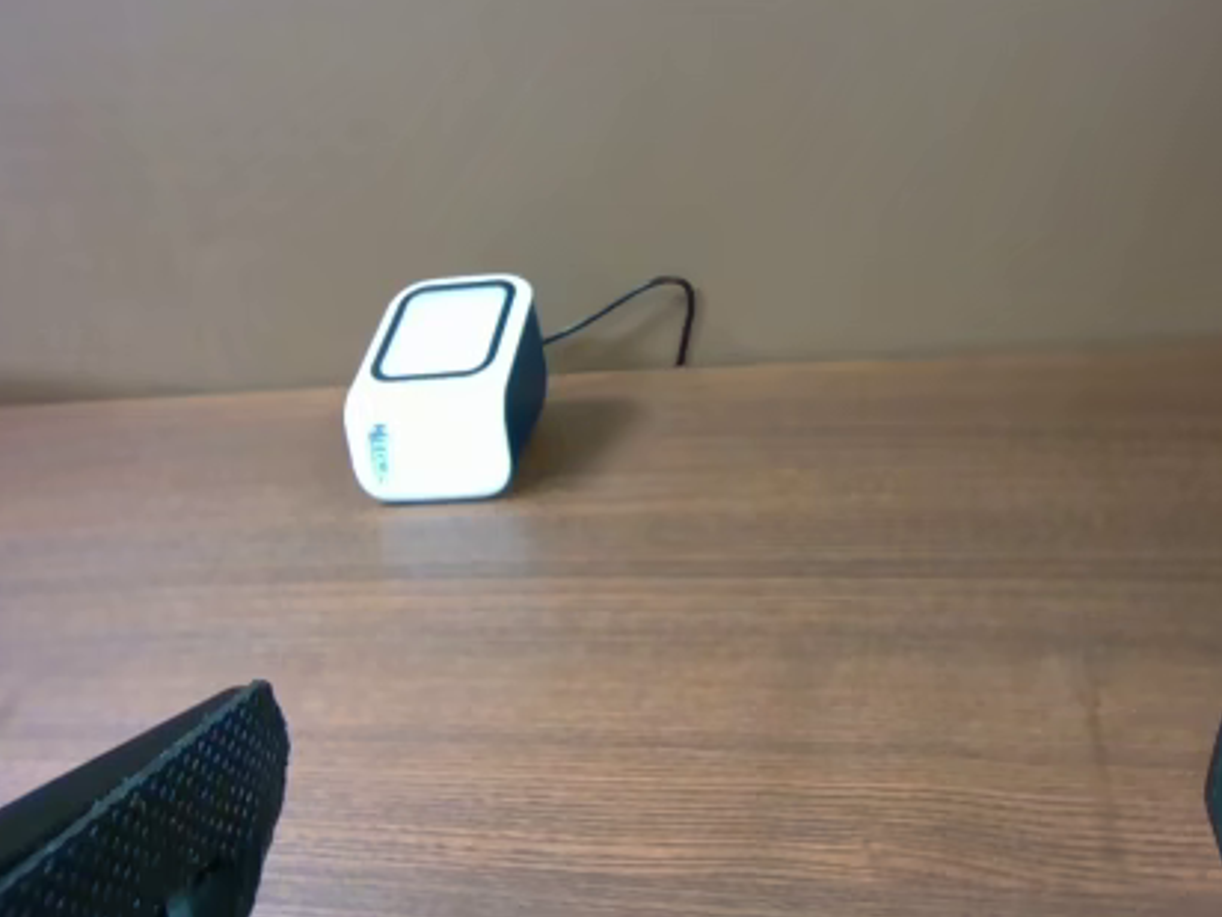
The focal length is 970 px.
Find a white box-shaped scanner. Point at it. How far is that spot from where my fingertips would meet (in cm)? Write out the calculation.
Where the fingertips would meet: at (745, 736), depth ≈ 9.5 cm
White box-shaped scanner: at (449, 381), depth ≈ 50.4 cm
Ahead = object depth − fingertip depth = 50.4 − 9.5 = 40.9 cm
Right of the fingertips ≈ -15.6 cm
Down from the fingertips ≈ -3.5 cm
Total distance = √(ahead² + right² + down²) = √(40.9² + (-15.6)² + (-3.5)²) = 43.9 cm
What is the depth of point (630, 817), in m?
0.316
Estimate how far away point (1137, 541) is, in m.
0.416
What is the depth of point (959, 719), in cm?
33.7
